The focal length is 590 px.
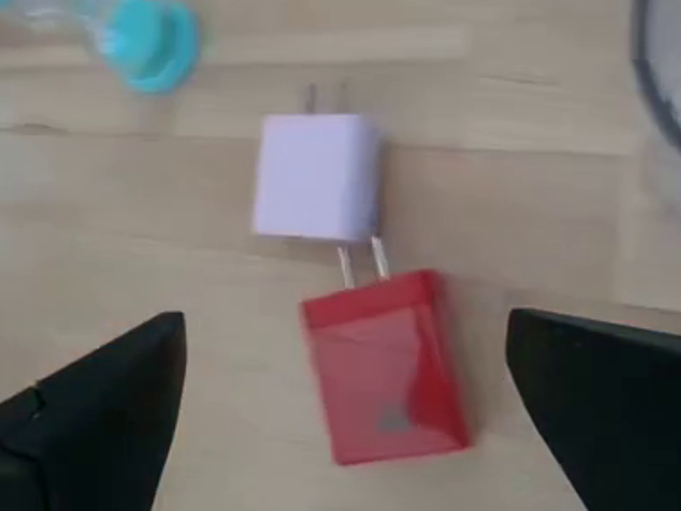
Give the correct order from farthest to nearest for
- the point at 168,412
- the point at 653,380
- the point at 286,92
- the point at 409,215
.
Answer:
1. the point at 286,92
2. the point at 409,215
3. the point at 168,412
4. the point at 653,380

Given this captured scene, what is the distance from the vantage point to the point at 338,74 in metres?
0.226

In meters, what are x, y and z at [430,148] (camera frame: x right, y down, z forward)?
(0.032, -0.038, 0.211)

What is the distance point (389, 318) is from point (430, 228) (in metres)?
0.042

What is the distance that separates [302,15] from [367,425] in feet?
0.524

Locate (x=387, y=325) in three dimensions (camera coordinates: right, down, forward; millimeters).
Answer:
(14, 22, 184)

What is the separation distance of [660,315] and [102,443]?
166 millimetres

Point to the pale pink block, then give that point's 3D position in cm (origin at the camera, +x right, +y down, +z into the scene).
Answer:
(320,177), at (-0.7, -2.6, 19.9)

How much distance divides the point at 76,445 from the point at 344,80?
18.6 centimetres

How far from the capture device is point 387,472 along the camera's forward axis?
20.7 cm

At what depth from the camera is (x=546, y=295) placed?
193 mm

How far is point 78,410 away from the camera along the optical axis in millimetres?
66

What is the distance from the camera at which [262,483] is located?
22.5 centimetres

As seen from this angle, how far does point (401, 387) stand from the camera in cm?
18.1

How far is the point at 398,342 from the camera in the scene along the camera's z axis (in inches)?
7.17

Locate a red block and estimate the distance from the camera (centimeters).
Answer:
(391,365), 18.3 centimeters

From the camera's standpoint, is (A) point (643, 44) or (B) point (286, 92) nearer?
(A) point (643, 44)

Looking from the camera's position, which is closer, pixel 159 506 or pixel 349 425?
pixel 349 425

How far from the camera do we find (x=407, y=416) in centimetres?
18.0
